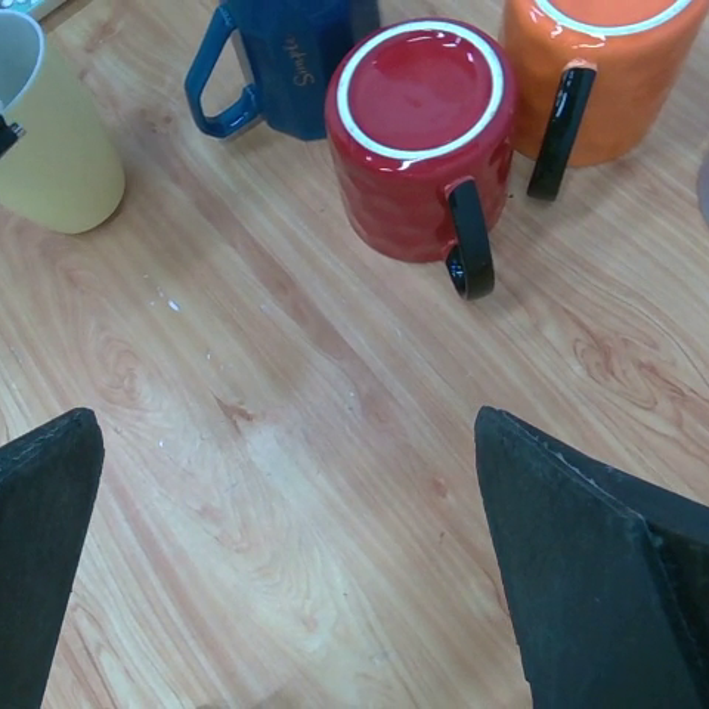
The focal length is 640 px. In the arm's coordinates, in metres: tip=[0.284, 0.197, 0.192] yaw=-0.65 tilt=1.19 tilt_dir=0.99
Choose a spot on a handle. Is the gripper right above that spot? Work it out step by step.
Handle: at (579, 77)
Going straight down, the gripper lands at: (345, 493)
Offset right in the image ≈ 0.113 m
Offset up in the image ≈ 0.162 m
Image right, in the arm's axes = (cos(yaw), sin(yaw)) = (cos(-0.65), sin(-0.65)) = (0.796, -0.605)
Image up, in the arm's axes = (-sin(yaw), cos(yaw)) = (0.605, 0.796)
Move = offset right · image right + offset up · image up = 0.113 · (0.796, -0.605) + 0.162 · (0.605, 0.796) = (0.188, 0.061) m
New position = tip + move = (0.284, 0.197) + (0.188, 0.061) = (0.472, 0.258) m
Distance to move = √(0.188² + 0.061²) = 0.198 m
Lined up (within 0.02 m)? 0.198 ≥ 0.02, so no
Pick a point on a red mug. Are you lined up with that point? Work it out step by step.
Red mug: at (423, 87)
Going straight down, the gripper lands at: (345, 493)
Offset right in the image ≈ 0.048 m
Offset up in the image ≈ 0.161 m
Image right, in the arm's axes = (cos(yaw), sin(yaw)) = (cos(-0.65), sin(-0.65)) = (0.796, -0.605)
Image up, in the arm's axes = (-sin(yaw), cos(yaw)) = (0.605, 0.796)
Move = offset right · image right + offset up · image up = 0.048 · (0.796, -0.605) + 0.161 · (0.605, 0.796) = (0.136, 0.099) m
New position = tip + move = (0.284, 0.197) + (0.136, 0.099) = (0.420, 0.296) m
Distance to move = √(0.136² + 0.099²) = 0.168 m
Lined up (within 0.02 m)? 0.168 ≥ 0.02, so no
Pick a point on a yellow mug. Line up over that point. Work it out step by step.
Yellow mug: at (58, 176)
Going straight down, the gripper lands at: (345, 493)
Offset right in the image ≈ -0.137 m
Offset up in the image ≈ 0.159 m
Image right, in the arm's axes = (cos(yaw), sin(yaw)) = (cos(-0.65), sin(-0.65)) = (0.796, -0.605)
Image up, in the arm's axes = (-sin(yaw), cos(yaw)) = (0.605, 0.796)
Move = offset right · image right + offset up · image up = -0.137 · (0.796, -0.605) + 0.159 · (0.605, 0.796) = (-0.013, 0.209) m
New position = tip + move = (0.284, 0.197) + (-0.013, 0.209) = (0.271, 0.406) m
Distance to move = √((-0.013)² + 0.209²) = 0.209 m
Lined up already (within 0.02 m)? 0.209 ≥ 0.02, so no
